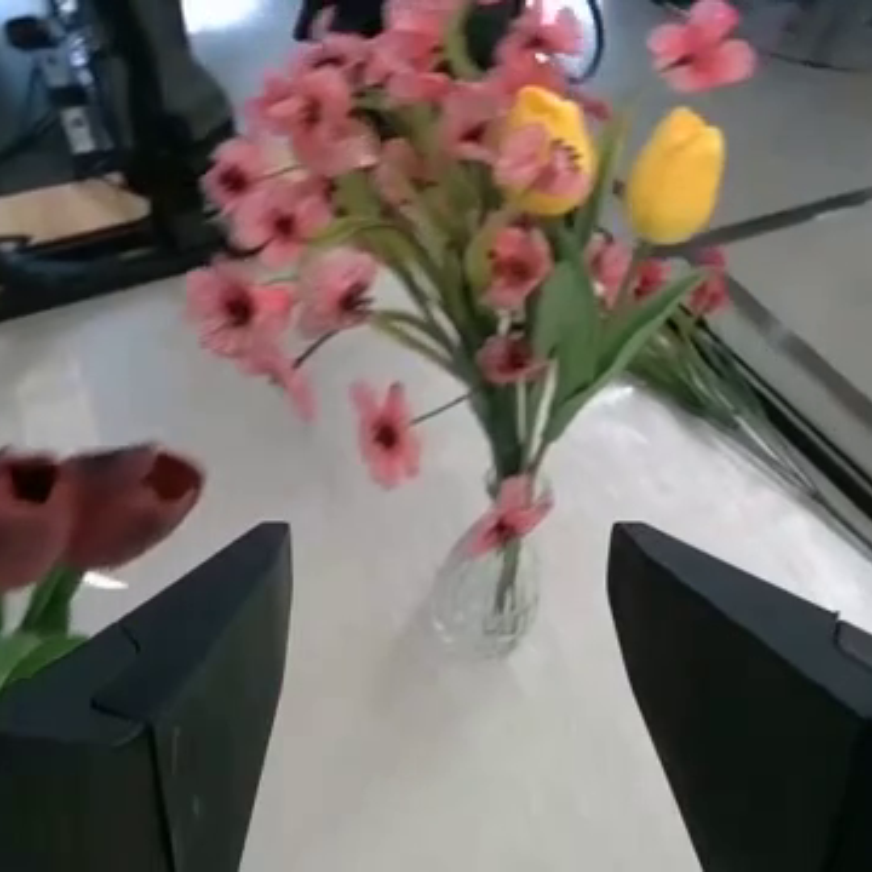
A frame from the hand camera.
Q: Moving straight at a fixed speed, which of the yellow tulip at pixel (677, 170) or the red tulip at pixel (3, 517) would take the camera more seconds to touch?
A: the yellow tulip
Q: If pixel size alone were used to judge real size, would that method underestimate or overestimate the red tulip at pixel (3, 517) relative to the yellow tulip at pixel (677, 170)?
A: overestimate
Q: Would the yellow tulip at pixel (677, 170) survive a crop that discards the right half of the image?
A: no
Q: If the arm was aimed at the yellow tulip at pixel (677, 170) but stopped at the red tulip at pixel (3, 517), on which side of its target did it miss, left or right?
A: left
